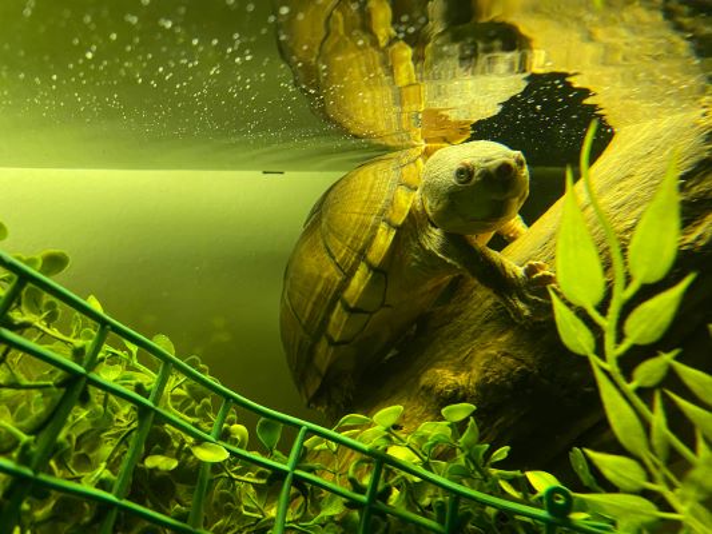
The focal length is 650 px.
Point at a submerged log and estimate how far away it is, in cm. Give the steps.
Pixel: (533, 353)
Edges: (405, 427), (709, 158)
Size in the image = √((709 - 405)² + (427 - 158)²) = 406 px
True size ≈ 20.8 cm
Distance = focal length × true size / size in the image = 650 × 20.8 / 406 = 33.3 cm
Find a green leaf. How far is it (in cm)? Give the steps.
Pixel: (577, 255)
Edges: (567, 168), (585, 306)
Size in the image = √((585 - 567)² + (306 - 168)²) = 139 px
True size ≈ 4.4 cm
Distance = focal length × true size / size in the image = 650 × 4.4 / 139 = 20.6 cm
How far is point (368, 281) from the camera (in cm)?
42.8
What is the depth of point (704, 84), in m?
0.434
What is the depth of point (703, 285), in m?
0.304
